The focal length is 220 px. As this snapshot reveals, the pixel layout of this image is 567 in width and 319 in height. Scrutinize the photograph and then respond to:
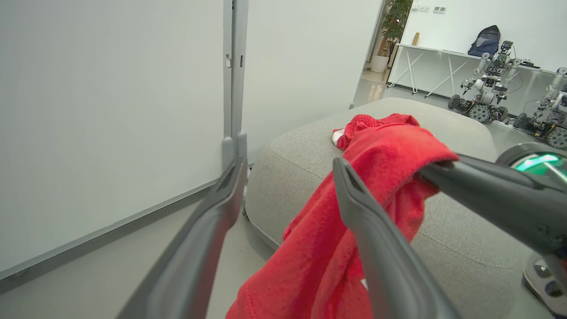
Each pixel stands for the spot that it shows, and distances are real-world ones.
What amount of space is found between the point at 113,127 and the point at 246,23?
0.448 m

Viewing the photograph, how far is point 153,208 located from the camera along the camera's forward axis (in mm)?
629

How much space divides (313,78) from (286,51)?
0.775 feet

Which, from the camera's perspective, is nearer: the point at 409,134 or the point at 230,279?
the point at 409,134

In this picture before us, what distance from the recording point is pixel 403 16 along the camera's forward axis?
3.877 meters

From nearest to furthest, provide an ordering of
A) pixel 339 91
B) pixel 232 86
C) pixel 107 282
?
pixel 107 282 → pixel 232 86 → pixel 339 91

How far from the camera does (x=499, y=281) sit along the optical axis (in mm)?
296

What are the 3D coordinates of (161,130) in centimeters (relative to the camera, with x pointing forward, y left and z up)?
(56.2, 32.0, 5.5)

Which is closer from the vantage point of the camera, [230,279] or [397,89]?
[230,279]

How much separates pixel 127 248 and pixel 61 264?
15.0 centimetres

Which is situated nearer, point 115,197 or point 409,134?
point 409,134

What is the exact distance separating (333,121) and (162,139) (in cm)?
49.3

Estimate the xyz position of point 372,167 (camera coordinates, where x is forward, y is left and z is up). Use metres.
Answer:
(0.109, -0.045, -0.008)

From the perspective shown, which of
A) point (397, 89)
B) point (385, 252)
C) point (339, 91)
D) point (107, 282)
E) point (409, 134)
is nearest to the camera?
point (385, 252)

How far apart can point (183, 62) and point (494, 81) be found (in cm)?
356.2

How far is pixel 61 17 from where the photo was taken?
0.340 m

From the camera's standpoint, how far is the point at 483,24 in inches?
115.08

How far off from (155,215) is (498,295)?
0.836 m

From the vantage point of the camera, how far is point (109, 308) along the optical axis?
45.1 cm

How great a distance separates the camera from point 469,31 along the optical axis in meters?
3.052

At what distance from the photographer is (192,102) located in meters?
0.595

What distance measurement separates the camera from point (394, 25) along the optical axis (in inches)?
157.15

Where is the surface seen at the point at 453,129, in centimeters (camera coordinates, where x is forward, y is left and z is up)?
(79.1, -62.7, 8.3)
